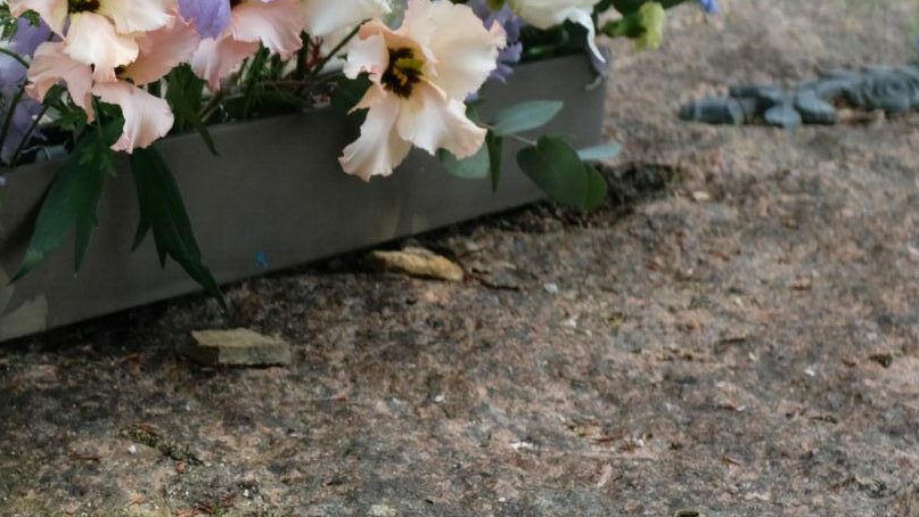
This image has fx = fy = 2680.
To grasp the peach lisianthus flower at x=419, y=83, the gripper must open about sixty-three millimetres.
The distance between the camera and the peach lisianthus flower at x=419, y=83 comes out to one thousand eighty-four millimetres.
